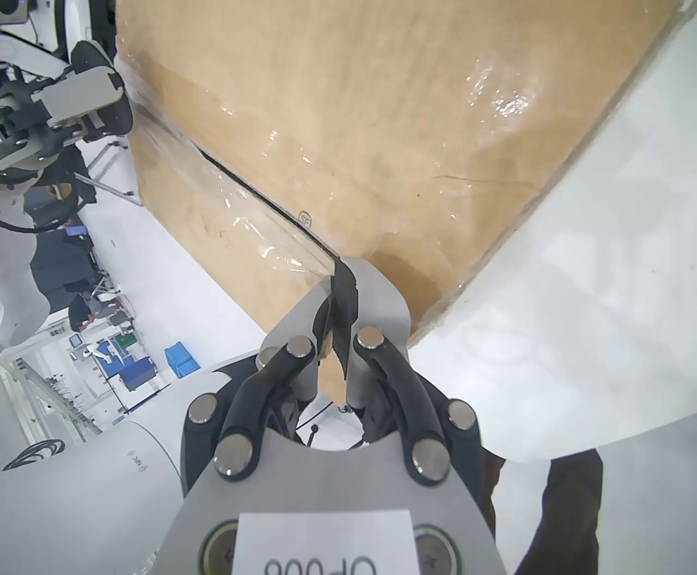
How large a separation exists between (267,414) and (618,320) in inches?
10.58

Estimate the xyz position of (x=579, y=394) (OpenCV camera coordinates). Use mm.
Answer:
(230, 115, 229)

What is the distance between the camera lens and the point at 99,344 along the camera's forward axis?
12.466 feet

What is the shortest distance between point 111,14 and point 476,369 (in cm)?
213.8

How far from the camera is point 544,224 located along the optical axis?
0.20 m

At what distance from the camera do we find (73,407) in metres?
4.43

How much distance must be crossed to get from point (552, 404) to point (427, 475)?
0.977 ft

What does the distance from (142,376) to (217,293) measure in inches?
125.50

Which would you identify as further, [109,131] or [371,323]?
[109,131]

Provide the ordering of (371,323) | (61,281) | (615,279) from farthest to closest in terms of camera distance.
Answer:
(61,281) → (615,279) → (371,323)

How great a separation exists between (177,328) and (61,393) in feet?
13.15

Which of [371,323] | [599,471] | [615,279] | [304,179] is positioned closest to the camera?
[371,323]

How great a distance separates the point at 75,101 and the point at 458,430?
25.2 centimetres

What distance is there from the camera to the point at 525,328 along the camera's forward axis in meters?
0.24

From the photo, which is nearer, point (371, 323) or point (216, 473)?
point (216, 473)

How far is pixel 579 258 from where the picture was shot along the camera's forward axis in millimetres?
189

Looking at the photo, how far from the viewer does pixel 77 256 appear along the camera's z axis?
3.36m

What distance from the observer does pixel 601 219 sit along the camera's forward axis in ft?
0.56

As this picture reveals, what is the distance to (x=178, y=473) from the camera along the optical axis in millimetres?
404

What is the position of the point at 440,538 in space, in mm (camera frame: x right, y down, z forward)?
(19, 50, 45)

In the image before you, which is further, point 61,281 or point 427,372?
point 61,281

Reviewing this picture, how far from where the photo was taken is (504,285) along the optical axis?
0.23 meters

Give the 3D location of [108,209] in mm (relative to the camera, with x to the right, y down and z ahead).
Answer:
(-2665, -760, 2868)
